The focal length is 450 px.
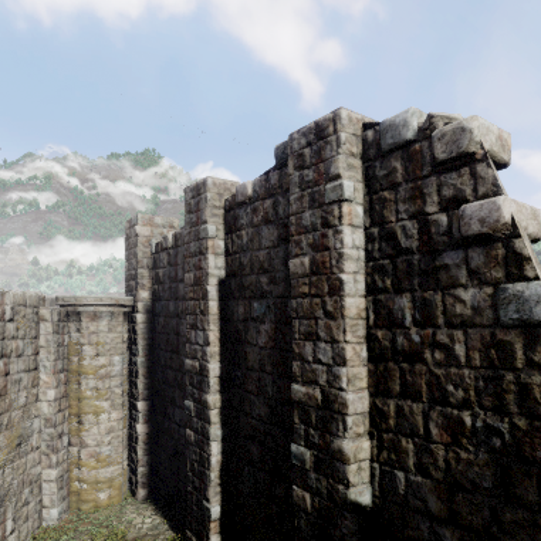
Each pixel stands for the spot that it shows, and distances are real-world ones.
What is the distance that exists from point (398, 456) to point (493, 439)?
1.45 meters

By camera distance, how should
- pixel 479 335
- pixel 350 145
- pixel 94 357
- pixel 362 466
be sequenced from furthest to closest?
pixel 94 357 → pixel 350 145 → pixel 362 466 → pixel 479 335

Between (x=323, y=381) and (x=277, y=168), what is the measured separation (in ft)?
13.3

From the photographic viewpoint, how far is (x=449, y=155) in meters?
5.45

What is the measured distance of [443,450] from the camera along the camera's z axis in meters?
5.18

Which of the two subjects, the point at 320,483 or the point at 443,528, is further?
the point at 320,483

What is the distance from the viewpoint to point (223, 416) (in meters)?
9.66

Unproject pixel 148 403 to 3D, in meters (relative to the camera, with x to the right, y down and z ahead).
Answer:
(-3.66, 4.06, 13.74)

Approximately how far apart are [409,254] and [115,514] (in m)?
11.4

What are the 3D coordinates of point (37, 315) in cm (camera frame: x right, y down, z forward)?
(-615, 125, 1256)

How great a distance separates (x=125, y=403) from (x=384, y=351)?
10.5 metres

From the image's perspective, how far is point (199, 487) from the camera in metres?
9.79

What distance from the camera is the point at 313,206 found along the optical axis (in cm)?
699

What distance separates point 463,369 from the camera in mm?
5065

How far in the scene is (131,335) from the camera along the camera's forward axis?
14428mm

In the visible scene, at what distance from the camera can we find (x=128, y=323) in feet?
48.3

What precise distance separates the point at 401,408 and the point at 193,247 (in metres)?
6.37

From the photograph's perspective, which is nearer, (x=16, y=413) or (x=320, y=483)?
(x=320, y=483)

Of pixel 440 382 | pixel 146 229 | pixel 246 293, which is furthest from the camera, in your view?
pixel 146 229

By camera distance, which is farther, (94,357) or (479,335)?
(94,357)

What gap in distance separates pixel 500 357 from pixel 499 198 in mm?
1724

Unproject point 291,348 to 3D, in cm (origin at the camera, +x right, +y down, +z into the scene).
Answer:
(39, 138, 789)

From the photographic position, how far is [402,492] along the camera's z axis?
564cm
